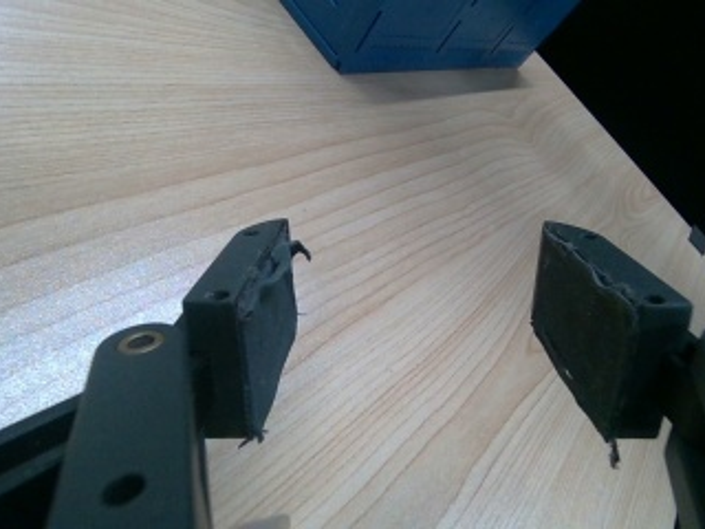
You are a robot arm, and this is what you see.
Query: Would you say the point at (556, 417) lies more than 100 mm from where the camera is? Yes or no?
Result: Yes
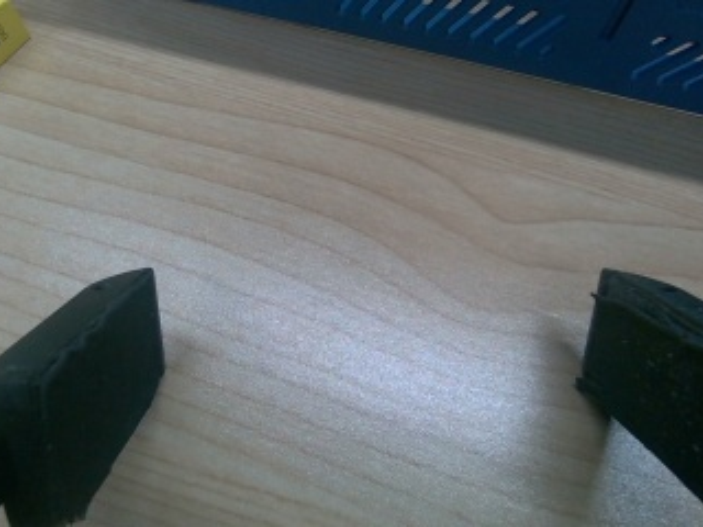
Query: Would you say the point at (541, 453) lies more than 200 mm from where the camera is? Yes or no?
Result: No
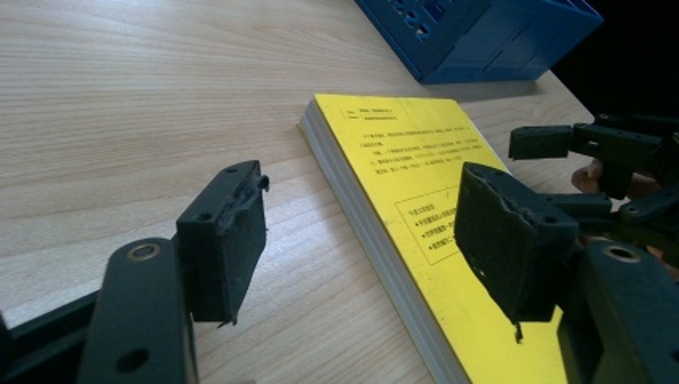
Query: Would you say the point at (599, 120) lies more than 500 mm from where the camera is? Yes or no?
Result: No
